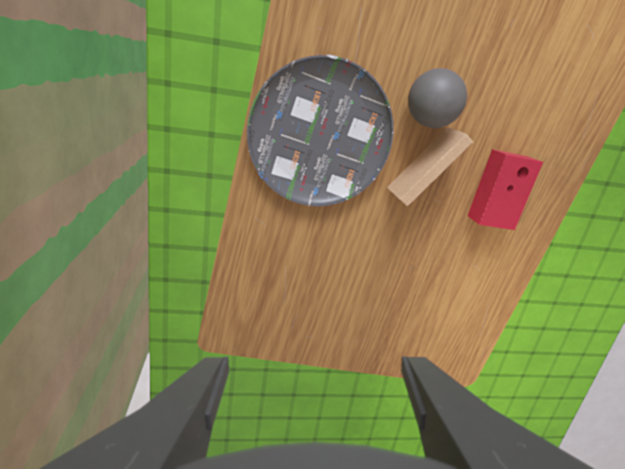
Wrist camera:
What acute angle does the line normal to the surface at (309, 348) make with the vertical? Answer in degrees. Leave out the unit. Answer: 0
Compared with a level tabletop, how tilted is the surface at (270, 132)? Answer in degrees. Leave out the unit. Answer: 4
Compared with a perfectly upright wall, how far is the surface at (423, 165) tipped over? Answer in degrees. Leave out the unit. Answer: 0
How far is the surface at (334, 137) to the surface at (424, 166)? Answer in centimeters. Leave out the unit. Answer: 10
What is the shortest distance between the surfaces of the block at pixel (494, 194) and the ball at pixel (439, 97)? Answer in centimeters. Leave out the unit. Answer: 8
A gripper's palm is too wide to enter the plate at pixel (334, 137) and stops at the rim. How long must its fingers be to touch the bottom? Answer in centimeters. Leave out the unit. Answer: 1
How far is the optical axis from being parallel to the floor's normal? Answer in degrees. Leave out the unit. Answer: 25
